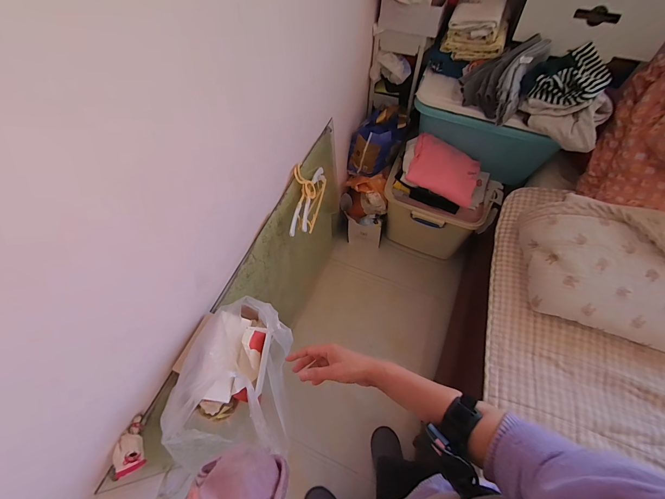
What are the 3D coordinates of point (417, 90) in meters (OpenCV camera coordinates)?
(0.319, -0.593, 1.129)

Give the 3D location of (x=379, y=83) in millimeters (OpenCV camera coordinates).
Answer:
(199, -698, 1269)

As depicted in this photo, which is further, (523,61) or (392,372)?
(523,61)

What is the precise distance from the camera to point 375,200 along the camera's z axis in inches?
53.36

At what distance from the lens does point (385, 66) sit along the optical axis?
1.182 m

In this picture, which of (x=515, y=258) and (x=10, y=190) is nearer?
(x=10, y=190)

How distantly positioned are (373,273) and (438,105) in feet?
2.806

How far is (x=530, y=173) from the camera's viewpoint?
1156mm

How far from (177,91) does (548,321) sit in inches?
45.92

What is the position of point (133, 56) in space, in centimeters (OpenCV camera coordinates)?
(-38.3, -37.2, 58.1)

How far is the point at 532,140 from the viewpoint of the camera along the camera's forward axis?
1005 mm

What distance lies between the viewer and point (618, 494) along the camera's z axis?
0.197 m

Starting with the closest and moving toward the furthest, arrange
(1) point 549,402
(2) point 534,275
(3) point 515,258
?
1. (1) point 549,402
2. (2) point 534,275
3. (3) point 515,258

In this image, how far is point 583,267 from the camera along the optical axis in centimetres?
82.1

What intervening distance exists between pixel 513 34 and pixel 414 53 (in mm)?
315

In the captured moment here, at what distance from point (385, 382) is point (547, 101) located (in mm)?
951

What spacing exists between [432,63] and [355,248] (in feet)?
2.957

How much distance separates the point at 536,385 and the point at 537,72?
912 millimetres

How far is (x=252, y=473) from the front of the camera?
0.443 m

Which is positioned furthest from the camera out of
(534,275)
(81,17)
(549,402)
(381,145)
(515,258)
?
(381,145)

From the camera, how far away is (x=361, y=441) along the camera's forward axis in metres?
1.286

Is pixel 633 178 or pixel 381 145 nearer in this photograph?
pixel 633 178

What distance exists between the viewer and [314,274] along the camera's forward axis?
5.017ft
